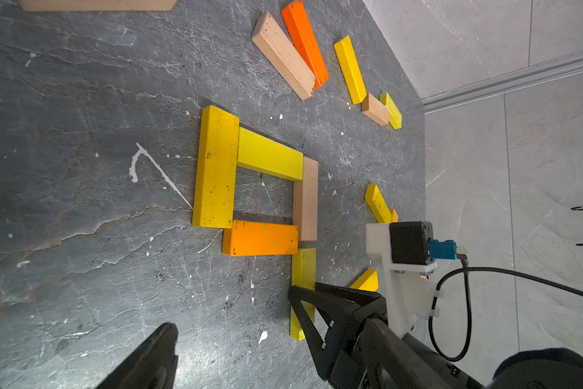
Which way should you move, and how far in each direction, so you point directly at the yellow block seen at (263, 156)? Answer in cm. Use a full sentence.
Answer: Move the gripper 0.6 cm to the left and 2.5 cm up.
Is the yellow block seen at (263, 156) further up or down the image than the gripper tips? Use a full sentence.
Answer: The yellow block seen at (263, 156) is further up in the image.
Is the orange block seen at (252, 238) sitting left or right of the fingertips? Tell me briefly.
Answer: The answer is left.
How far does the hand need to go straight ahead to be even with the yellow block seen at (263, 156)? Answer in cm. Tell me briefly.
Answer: 15.6 cm.
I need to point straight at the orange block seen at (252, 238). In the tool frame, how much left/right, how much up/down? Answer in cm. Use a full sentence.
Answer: The gripper should go 1.6 cm to the left and 3.2 cm down.
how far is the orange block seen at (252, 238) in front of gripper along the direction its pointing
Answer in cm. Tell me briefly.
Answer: 11.2 cm along the approach axis.
